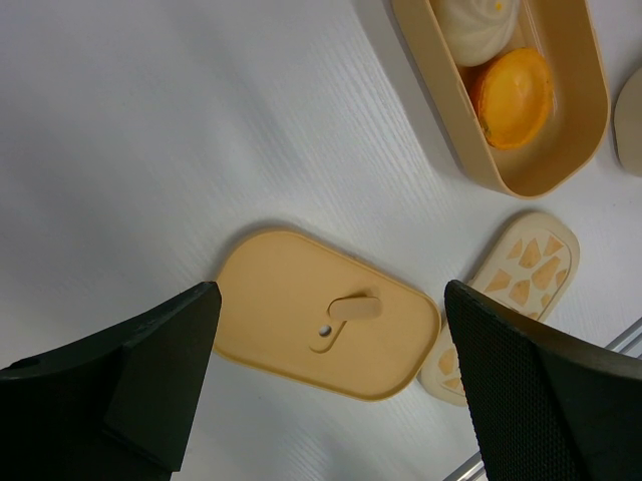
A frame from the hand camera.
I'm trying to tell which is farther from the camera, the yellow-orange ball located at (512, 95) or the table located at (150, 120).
yellow-orange ball
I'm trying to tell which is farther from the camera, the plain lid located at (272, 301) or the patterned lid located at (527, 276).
patterned lid
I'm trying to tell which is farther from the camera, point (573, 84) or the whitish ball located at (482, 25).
point (573, 84)
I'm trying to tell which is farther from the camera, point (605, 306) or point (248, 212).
point (605, 306)
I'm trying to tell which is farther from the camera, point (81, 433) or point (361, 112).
point (361, 112)
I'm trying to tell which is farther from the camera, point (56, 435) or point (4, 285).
point (4, 285)
